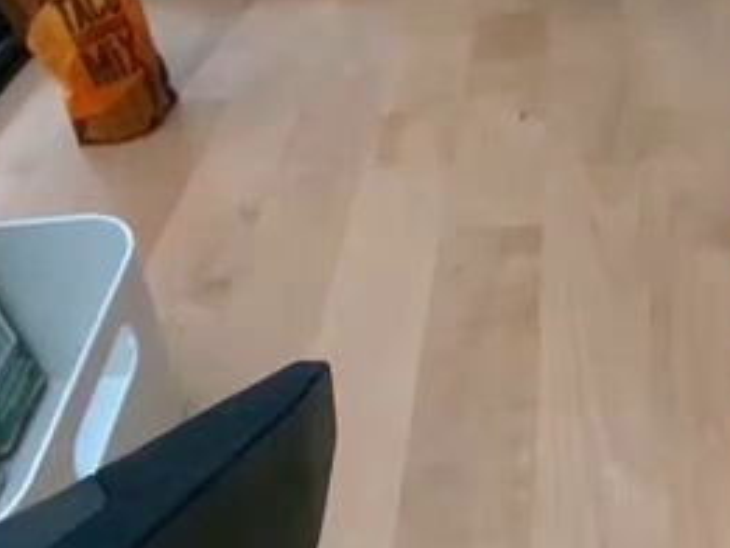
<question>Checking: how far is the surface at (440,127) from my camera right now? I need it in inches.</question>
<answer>I'd estimate 19.3 in.</answer>
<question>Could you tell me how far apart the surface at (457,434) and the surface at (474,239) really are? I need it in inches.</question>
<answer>That's roughly 4.4 in.</answer>
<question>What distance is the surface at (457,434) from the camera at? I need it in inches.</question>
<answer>13.3 in or so.</answer>
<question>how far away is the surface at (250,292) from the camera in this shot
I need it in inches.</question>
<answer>Close to 16.6 in.</answer>
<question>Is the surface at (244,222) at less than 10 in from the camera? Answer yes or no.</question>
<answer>No</answer>
